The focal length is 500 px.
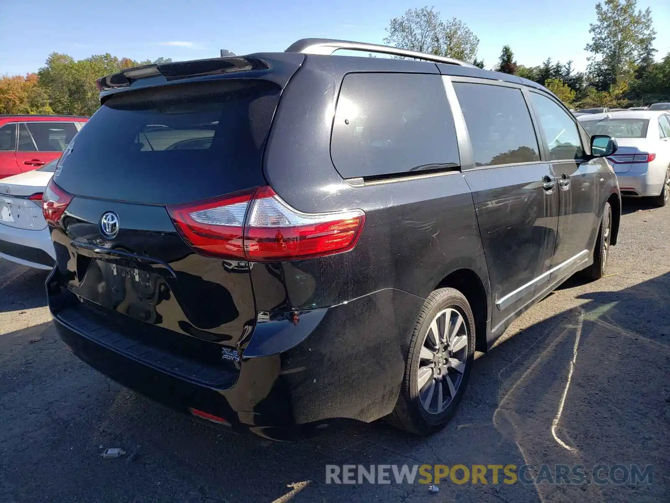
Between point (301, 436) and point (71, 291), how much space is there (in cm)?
154

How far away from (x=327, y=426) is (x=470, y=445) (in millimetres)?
1008

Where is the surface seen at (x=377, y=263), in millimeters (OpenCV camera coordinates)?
(180, 51, 2158)

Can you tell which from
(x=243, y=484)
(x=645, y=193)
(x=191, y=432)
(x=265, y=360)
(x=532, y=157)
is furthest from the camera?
(x=645, y=193)

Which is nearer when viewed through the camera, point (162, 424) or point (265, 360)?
point (265, 360)

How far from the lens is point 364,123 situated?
230 centimetres

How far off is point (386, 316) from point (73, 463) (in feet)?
5.97

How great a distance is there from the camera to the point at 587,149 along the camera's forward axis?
4.50 meters

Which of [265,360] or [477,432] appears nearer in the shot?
[265,360]

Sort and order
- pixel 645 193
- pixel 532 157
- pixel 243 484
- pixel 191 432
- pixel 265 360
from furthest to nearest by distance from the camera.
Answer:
1. pixel 645 193
2. pixel 532 157
3. pixel 191 432
4. pixel 243 484
5. pixel 265 360

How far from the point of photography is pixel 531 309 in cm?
460

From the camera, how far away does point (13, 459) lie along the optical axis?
266 cm

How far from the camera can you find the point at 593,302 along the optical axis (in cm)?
466

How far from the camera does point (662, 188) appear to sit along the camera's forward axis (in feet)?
28.8

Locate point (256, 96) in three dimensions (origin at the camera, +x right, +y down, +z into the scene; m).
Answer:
(-0.33, -0.65, 2.11)

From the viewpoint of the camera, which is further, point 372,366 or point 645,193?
point 645,193

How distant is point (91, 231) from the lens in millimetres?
2361

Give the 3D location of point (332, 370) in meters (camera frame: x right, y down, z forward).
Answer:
(-0.01, 0.48, 2.03)

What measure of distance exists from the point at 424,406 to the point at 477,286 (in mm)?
780

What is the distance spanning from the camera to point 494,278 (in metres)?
3.07

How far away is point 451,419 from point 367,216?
1458 millimetres

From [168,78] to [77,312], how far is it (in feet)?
4.37

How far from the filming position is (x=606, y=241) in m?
5.20
